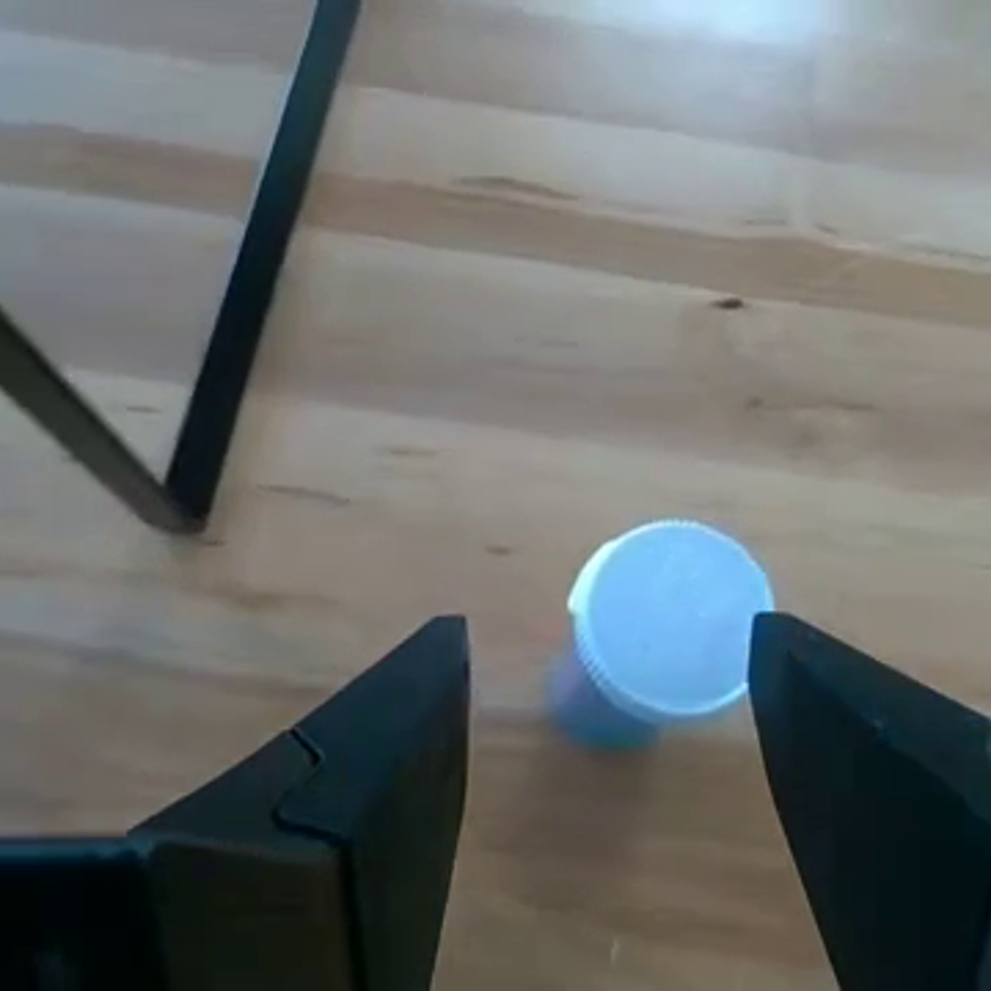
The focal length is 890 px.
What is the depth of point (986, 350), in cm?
20.4
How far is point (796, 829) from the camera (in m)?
0.092
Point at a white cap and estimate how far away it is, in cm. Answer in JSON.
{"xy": [670, 620], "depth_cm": 11.4}
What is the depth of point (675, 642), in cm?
11.4
